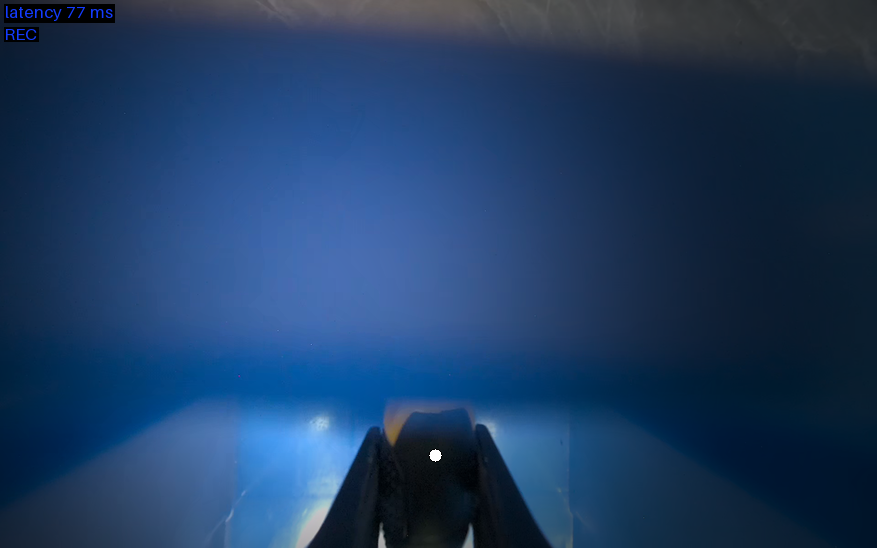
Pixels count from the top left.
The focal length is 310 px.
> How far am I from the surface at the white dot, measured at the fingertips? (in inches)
0.8 inches
